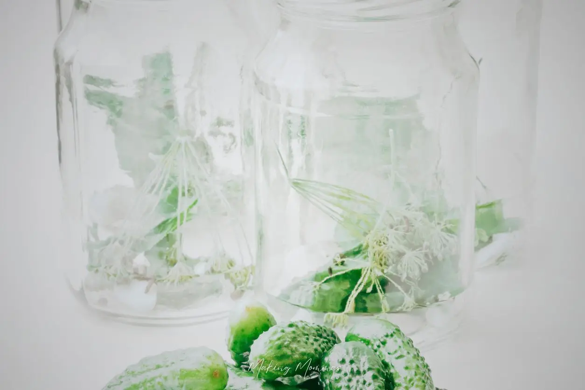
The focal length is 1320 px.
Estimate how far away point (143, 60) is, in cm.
68.9
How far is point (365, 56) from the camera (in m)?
0.677
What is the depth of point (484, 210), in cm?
76.5
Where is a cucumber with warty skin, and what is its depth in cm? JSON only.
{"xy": [291, 350], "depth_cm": 61.9}
